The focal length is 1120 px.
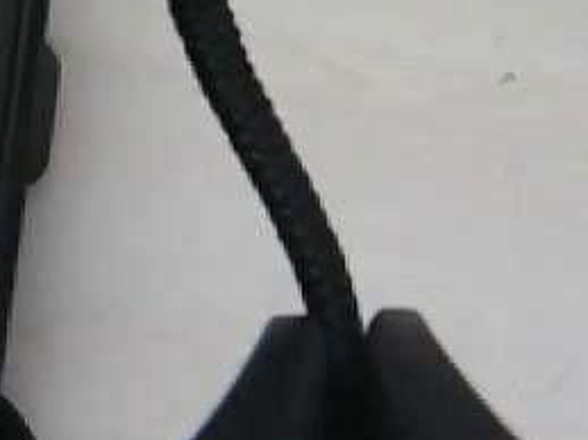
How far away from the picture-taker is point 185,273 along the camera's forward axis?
233mm

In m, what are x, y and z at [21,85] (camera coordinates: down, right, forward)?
(-0.024, -0.048, 0.196)

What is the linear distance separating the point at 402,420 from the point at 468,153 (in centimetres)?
16.0

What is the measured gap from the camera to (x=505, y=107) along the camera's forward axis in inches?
10.07

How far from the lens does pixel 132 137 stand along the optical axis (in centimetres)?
24.3

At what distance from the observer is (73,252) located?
9.13 inches

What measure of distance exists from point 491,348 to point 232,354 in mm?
53

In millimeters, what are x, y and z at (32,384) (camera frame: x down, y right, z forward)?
(32, -50, 221)

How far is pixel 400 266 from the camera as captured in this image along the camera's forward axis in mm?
238

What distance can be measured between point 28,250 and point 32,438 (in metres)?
0.038

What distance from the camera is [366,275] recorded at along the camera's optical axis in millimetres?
236

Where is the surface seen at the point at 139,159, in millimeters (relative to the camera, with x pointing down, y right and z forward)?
(-13, -33, 242)

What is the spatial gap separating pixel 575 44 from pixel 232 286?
0.102 meters

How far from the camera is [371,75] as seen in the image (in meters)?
0.255

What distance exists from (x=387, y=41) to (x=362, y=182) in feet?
0.122

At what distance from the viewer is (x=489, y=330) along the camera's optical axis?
9.23 inches

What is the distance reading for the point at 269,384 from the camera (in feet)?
0.351

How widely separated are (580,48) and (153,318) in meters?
0.120
